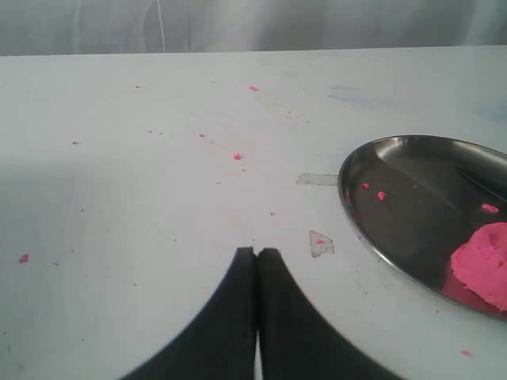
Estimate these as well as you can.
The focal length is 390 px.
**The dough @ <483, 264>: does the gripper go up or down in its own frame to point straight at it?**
Down.

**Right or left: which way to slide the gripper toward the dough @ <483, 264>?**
Right.

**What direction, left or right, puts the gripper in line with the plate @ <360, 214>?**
Right.

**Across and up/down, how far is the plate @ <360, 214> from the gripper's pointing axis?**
4.0 in right / 3.8 in down.

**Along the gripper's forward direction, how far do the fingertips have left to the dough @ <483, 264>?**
Around 6.3 in.

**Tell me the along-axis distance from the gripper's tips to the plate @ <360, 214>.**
Around 9.2 in.

